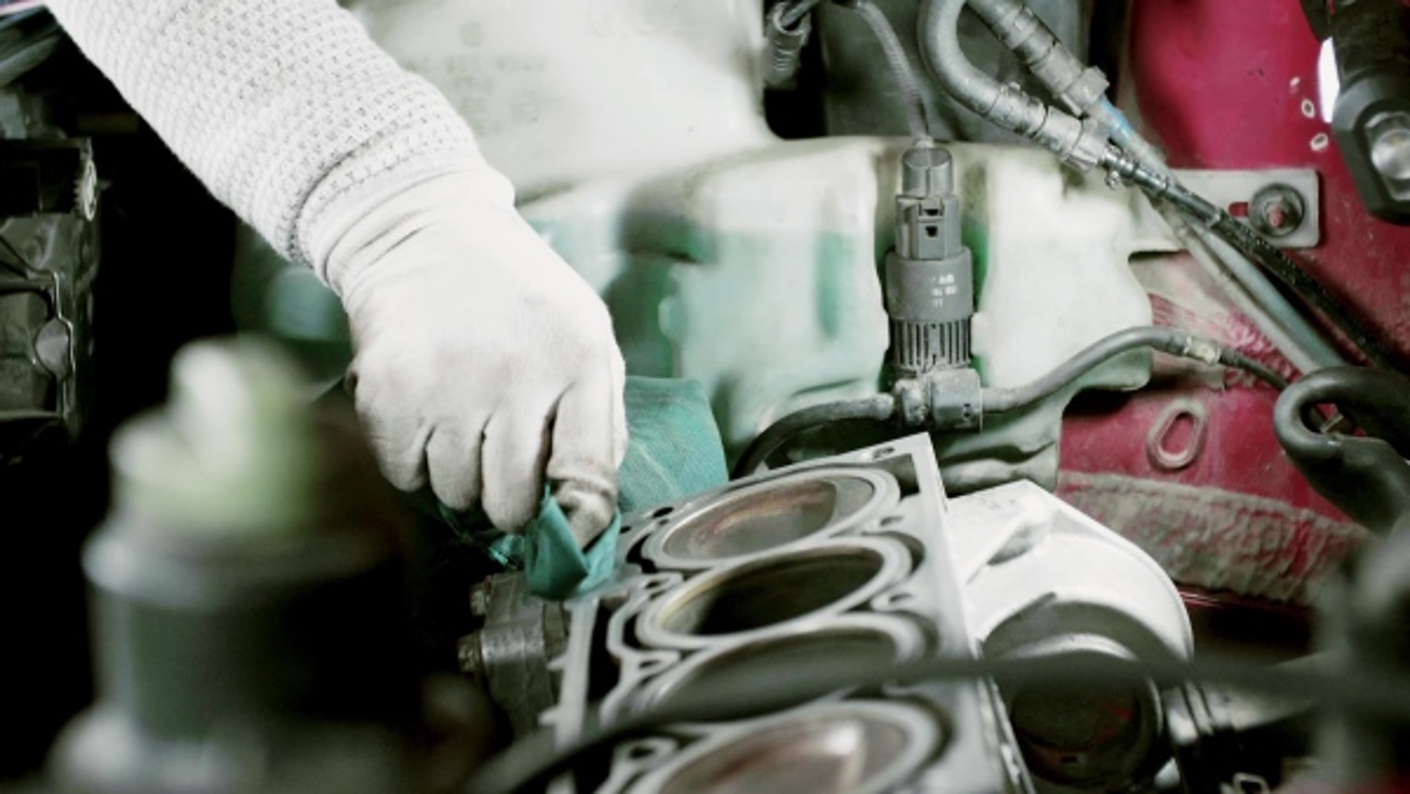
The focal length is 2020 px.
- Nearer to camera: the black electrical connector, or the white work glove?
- The white work glove
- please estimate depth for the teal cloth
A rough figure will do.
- 0.81 m
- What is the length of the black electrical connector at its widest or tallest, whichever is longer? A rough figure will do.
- 0.10 m
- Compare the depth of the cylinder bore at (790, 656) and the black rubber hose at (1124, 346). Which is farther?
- The black rubber hose
